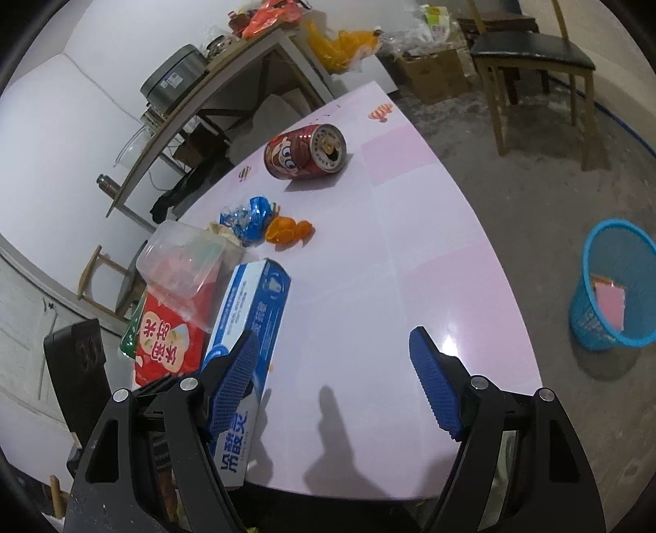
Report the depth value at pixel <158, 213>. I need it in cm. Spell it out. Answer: One hundred twelve centimetres.
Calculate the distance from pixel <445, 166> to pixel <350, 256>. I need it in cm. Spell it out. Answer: Eighty-two centimetres.
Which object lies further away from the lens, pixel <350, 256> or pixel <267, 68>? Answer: Pixel <267, 68>.
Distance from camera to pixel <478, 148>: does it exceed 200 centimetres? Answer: Nope.
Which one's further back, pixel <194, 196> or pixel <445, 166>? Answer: Pixel <194, 196>.
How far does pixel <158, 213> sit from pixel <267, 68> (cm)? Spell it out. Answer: One hundred eleven centimetres.
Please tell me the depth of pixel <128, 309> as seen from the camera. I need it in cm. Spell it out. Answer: One hundred one centimetres.
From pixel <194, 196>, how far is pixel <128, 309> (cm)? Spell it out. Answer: Seventy-two centimetres.
